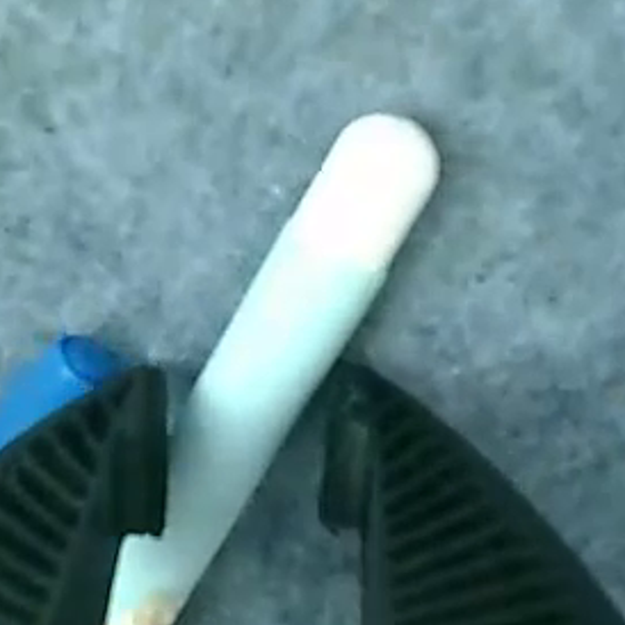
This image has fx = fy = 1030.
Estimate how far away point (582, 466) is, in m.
0.128
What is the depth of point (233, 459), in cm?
11.4
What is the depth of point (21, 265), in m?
0.119
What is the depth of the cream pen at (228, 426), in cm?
11.3
